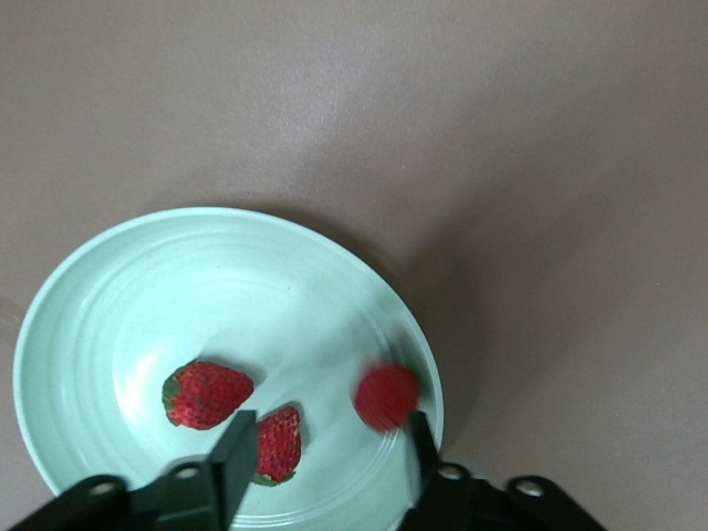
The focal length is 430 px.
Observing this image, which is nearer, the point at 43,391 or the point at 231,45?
the point at 231,45

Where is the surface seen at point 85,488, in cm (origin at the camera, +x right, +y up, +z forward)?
(-6.6, -5.3, 10.3)

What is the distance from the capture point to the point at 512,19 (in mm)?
175

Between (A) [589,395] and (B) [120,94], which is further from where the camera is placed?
(A) [589,395]

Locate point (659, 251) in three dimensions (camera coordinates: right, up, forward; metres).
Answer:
(0.139, 0.009, 0.196)

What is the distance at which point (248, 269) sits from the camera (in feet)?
0.656

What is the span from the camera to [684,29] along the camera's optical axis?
6.83 inches

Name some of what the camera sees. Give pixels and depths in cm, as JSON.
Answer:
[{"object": "plate", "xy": [99, 300], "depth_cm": 20.2}]

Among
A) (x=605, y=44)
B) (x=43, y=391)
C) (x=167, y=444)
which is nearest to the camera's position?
(x=605, y=44)

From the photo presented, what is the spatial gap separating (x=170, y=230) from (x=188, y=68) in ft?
0.232

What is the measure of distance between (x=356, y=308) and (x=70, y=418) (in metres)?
0.157

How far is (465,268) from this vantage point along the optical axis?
0.201m

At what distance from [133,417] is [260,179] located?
0.466 feet

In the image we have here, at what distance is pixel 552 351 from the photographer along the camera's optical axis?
0.687ft

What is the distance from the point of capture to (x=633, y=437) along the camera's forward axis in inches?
8.64

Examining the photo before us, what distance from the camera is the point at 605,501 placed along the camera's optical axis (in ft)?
0.753

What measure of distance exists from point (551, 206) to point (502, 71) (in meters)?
0.062

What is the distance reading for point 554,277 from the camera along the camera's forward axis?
20.0 centimetres
